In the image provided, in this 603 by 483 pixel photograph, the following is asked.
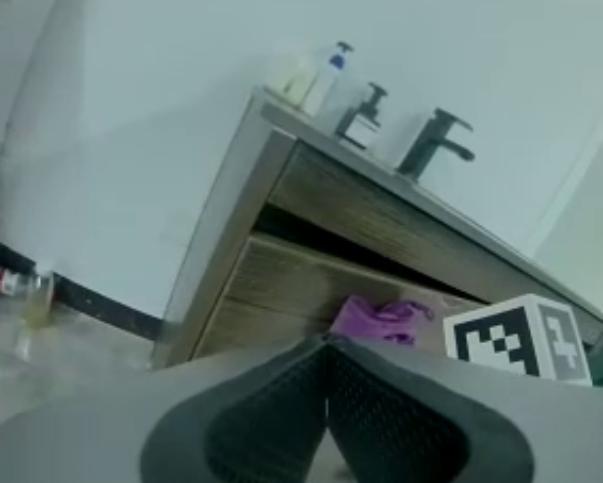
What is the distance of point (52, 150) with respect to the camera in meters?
0.616

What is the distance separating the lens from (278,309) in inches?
11.40

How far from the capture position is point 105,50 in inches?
21.25

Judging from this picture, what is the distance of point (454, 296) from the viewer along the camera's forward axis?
33.7cm

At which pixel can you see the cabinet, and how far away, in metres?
(261, 267), 0.264 metres

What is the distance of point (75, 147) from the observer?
0.624m

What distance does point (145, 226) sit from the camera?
73.9 centimetres

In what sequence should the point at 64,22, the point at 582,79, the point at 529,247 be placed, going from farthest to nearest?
the point at 529,247 > the point at 582,79 > the point at 64,22

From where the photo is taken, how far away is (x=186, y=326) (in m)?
0.287

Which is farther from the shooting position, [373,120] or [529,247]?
[529,247]

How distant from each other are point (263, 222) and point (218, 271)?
5.6cm

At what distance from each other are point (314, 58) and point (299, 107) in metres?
0.123

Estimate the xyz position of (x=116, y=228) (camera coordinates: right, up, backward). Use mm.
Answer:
(-450, 18, -730)

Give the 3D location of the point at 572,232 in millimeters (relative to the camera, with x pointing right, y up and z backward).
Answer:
(1056, -11, -1041)

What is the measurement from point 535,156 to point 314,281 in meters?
0.954

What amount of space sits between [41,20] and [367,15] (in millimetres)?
718

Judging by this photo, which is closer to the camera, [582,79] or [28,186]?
[28,186]

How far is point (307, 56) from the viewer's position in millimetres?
614
